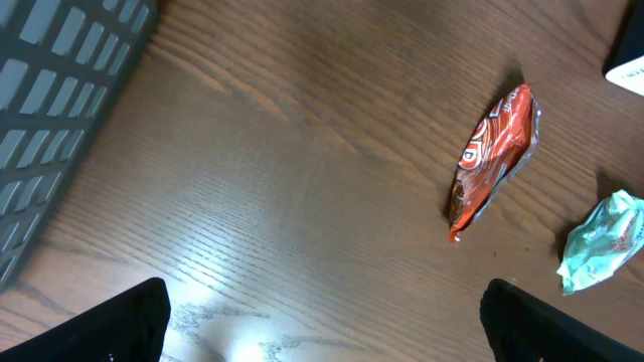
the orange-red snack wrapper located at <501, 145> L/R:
right
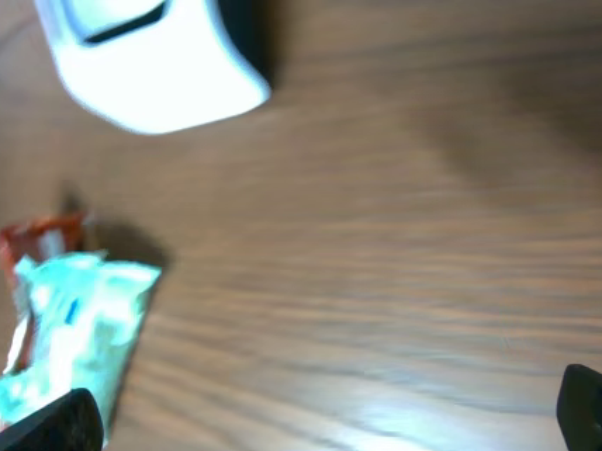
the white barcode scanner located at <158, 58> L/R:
left
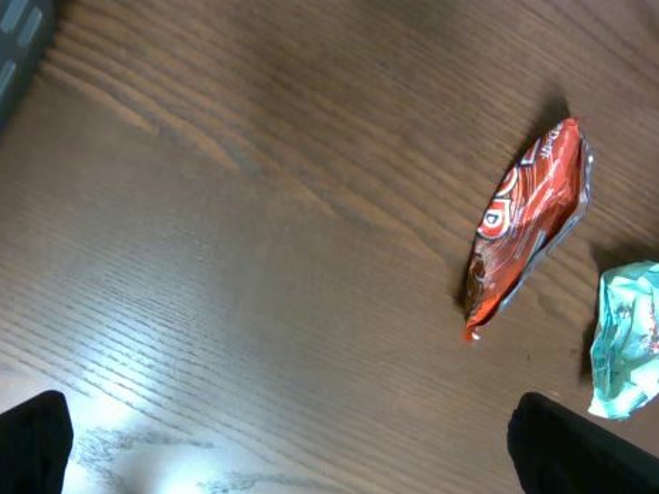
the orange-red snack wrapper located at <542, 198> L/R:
right
